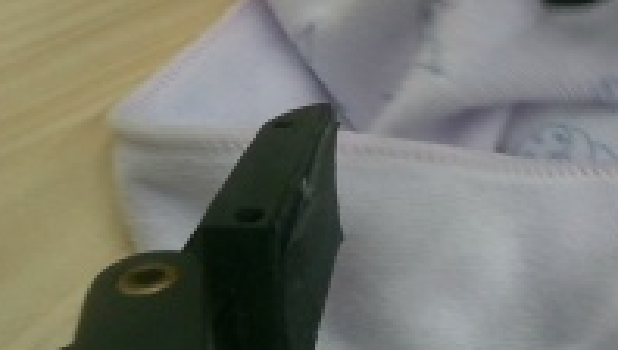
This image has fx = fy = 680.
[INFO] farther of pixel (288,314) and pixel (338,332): pixel (338,332)
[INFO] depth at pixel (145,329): 6 centimetres
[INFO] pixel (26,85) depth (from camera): 20 centimetres
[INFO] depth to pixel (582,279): 19 centimetres
